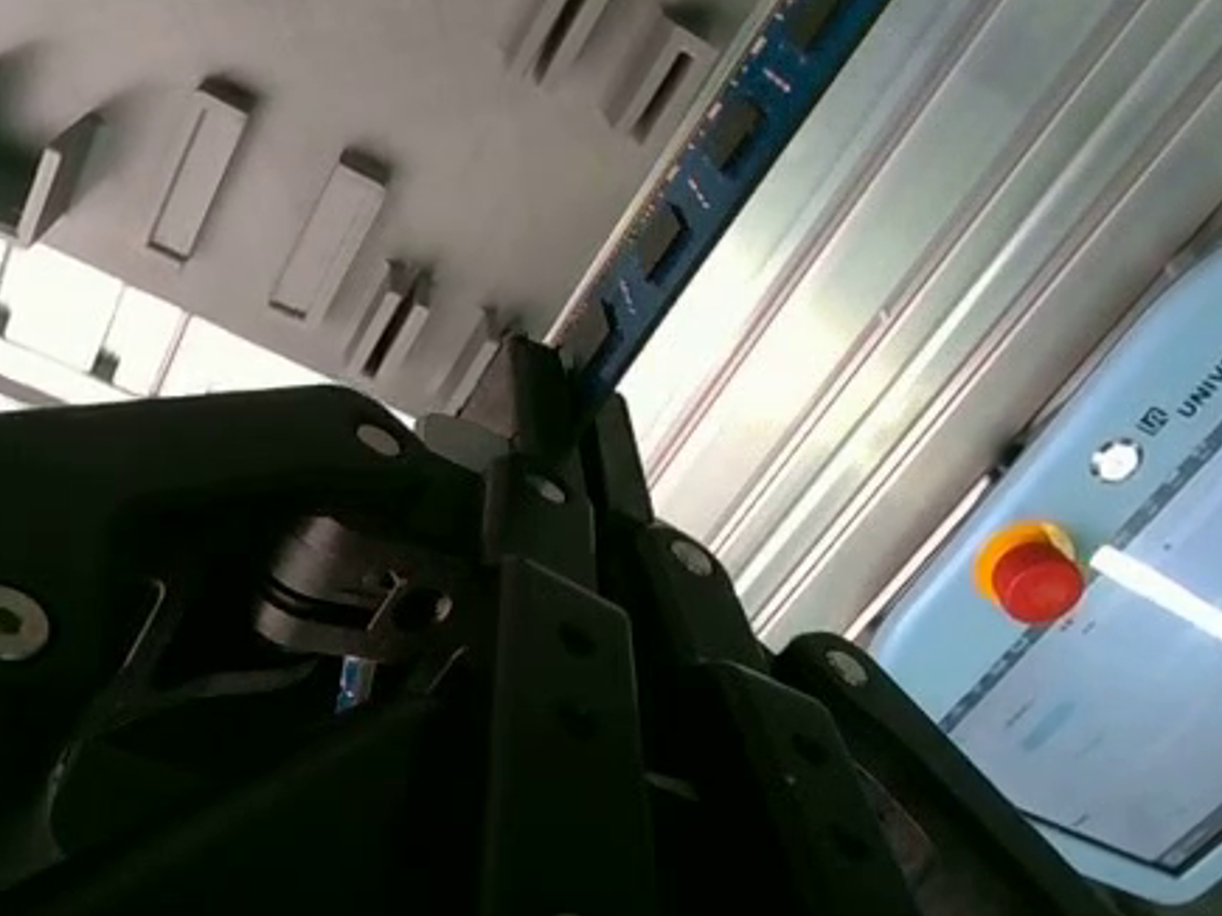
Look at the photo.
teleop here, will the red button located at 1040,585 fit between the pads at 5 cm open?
yes

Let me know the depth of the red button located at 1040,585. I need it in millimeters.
392 mm from the camera.

